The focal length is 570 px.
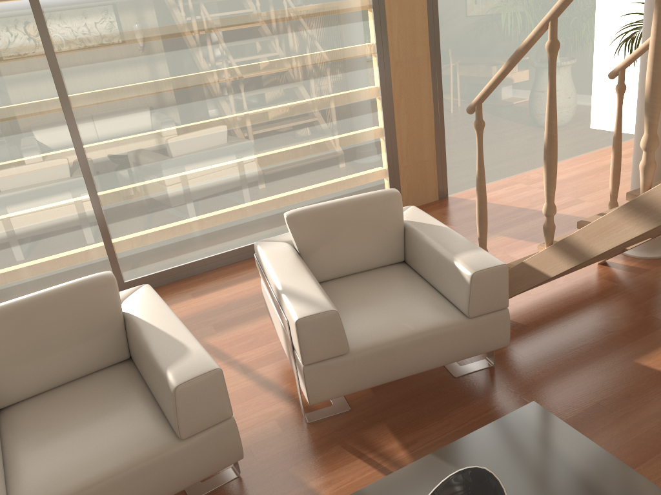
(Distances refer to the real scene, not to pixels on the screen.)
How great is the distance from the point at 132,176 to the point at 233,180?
0.67 m

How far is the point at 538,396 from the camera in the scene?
2378 mm

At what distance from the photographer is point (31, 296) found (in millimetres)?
2165

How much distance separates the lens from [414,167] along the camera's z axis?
15.0 ft

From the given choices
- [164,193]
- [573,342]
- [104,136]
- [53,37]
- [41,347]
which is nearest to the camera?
[41,347]

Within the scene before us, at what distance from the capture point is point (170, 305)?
11.8ft

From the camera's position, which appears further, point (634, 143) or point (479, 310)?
point (634, 143)

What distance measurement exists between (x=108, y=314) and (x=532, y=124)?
407 cm

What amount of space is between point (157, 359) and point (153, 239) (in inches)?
78.2

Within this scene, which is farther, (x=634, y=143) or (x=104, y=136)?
(x=104, y=136)

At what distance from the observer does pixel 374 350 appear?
2.21 meters

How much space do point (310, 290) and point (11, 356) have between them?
1.13 m

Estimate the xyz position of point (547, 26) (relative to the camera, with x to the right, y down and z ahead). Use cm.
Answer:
(80, -81, 210)

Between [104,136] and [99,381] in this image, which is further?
[104,136]

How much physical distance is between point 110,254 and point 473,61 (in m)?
3.10

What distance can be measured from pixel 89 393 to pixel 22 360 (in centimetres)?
27

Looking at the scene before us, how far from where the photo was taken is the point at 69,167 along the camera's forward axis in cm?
346

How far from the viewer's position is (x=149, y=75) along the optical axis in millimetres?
3487

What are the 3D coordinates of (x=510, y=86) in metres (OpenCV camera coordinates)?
(1.51, -1.35, 4.80)

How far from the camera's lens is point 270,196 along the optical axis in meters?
4.08

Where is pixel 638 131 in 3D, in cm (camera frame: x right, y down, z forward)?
(172, -65, 319)

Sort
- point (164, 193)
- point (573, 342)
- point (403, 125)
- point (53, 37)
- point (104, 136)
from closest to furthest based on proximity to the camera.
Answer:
1. point (573, 342)
2. point (53, 37)
3. point (104, 136)
4. point (164, 193)
5. point (403, 125)

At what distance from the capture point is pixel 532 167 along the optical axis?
5.18 m
